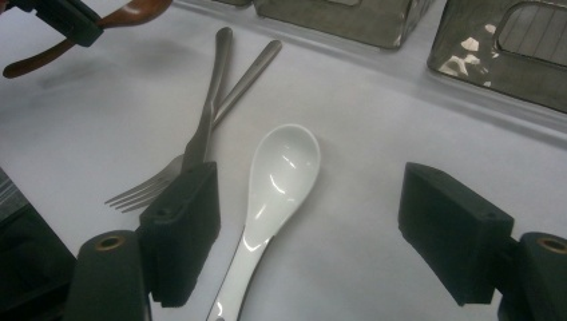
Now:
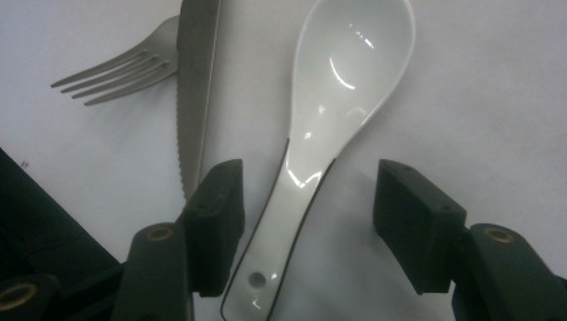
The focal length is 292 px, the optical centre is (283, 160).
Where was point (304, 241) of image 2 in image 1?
[258, 297]
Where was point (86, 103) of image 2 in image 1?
[122, 211]
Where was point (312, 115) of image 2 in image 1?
[260, 209]
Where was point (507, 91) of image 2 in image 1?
[394, 182]
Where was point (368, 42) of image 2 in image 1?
[292, 164]
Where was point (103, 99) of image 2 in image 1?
[133, 209]
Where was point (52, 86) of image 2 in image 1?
[105, 203]
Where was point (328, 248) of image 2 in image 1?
[275, 301]
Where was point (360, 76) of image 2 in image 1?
[290, 182]
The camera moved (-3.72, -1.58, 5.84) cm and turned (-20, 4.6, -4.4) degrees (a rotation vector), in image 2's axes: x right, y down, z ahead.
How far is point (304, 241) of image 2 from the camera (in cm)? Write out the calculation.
Same point in image 1: (258, 297)
Lens distortion: small
Without the rotation = (258, 297) rotated by (20, -4.6, 4.4) degrees = (231, 184)
Shift in x = 231 - 304 = -73 px
Pixels from centre = 231 - 283 = -52 px
Depth = (focal length * move right - pixels from centre * move ahead) / shift = (292 * (-3.72) - (-52) * 5.84) / (-73) = (-1086.24 - (-303.68)) / (-73) = -782.56 / (-73) = 10.7 cm
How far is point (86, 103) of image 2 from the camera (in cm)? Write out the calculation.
Same point in image 1: (122, 211)
Lens distortion: small
Without the rotation = (122, 211) rotated by (20, -4.6, 4.4) degrees = (89, 94)
Shift in y = 94 - 103 = -9 px, too small to triangulate
Estimated depth ~ 12.3 cm
